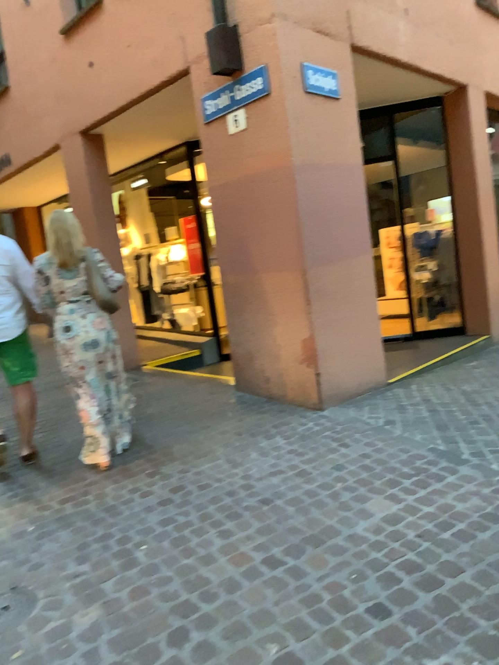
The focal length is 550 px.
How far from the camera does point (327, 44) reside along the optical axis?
4.55 metres

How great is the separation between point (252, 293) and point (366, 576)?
264cm

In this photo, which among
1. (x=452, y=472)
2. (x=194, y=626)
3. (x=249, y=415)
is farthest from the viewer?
(x=249, y=415)

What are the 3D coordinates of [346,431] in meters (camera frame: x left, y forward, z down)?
(-0.64, 3.68, 0.70)

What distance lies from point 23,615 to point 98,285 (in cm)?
203

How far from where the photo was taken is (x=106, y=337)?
3.64 metres

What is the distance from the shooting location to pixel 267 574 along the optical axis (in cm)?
219

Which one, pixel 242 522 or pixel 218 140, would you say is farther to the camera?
pixel 218 140

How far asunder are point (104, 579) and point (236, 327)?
2.59 metres

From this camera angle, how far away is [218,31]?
4062 millimetres

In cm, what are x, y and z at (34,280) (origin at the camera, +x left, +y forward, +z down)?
(138, 358, -29)

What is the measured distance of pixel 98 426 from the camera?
3.50 m

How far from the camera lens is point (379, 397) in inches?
174

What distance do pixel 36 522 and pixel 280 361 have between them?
2.09 m

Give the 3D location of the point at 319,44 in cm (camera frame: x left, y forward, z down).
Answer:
(-58, 448, -227)

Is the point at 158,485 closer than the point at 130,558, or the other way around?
the point at 130,558

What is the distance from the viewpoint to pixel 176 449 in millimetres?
3650

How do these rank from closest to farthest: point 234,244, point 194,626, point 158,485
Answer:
point 194,626 < point 158,485 < point 234,244

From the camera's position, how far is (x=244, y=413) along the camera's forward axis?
426cm

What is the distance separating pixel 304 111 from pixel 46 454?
316 cm

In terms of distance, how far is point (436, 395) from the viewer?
4.32 metres

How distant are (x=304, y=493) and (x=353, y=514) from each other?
336mm

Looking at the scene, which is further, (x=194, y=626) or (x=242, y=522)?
(x=242, y=522)
